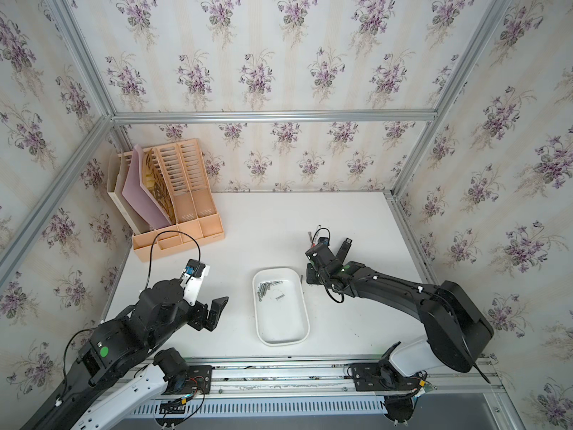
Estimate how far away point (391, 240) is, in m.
1.06
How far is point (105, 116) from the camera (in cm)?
92.6
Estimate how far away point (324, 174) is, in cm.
120.5
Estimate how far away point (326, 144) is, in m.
1.09
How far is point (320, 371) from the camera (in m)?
0.77
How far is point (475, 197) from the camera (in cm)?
85.5
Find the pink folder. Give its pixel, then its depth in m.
(131, 188), 0.839 m
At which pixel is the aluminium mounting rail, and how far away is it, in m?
(258, 380), 0.758 m
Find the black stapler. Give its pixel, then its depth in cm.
(342, 252), 99.7 cm
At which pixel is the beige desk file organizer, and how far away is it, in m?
(177, 173), 1.112 m
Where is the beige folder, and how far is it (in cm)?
(119, 164), 88.6 cm
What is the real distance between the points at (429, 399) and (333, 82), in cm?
101.0
